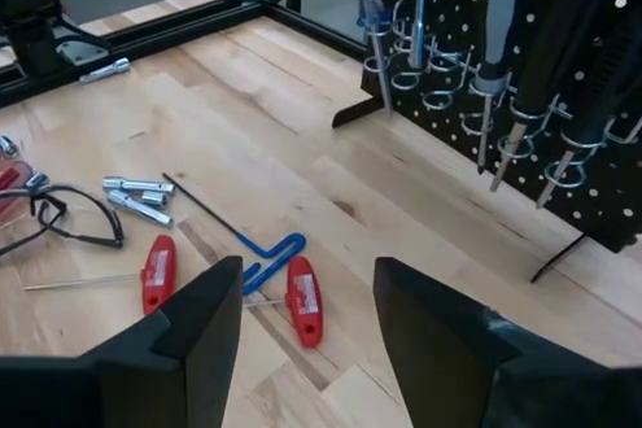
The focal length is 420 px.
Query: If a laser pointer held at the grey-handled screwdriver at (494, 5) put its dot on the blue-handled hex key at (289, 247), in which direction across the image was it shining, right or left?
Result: Left.
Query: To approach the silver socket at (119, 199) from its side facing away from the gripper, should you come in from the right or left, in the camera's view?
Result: Left.
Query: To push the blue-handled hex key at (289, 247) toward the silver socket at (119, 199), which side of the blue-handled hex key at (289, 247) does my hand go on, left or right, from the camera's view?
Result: Right.
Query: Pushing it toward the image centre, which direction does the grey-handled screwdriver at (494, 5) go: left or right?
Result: Left.
